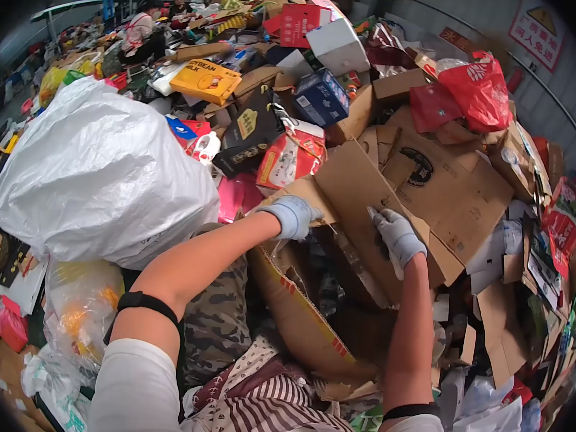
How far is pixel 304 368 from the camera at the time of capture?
1.464ft

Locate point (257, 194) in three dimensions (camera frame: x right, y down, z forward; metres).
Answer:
(-0.146, -0.100, 1.042)

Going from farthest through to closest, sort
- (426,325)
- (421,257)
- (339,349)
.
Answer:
(339,349) → (421,257) → (426,325)

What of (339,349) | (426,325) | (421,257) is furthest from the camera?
(339,349)

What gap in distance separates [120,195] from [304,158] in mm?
702

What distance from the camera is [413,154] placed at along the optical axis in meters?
0.970

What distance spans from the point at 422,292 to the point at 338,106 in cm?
86.9

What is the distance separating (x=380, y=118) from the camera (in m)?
1.207

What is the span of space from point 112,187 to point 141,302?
1.124 ft

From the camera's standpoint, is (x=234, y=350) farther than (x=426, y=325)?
Yes

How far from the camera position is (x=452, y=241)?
86.3 cm

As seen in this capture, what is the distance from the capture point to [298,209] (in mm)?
399

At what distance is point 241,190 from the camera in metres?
1.042

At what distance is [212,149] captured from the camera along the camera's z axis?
1.045 m

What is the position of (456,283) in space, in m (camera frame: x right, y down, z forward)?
(0.915, 0.364, 0.901)

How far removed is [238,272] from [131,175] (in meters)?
0.332

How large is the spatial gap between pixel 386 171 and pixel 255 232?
0.911m

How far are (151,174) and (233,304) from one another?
0.349m

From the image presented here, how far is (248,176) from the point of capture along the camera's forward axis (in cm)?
110.9

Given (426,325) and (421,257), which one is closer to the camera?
(426,325)

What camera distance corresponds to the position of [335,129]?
1060 millimetres

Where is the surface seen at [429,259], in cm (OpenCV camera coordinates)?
(29.7, 9.0, 38.8)
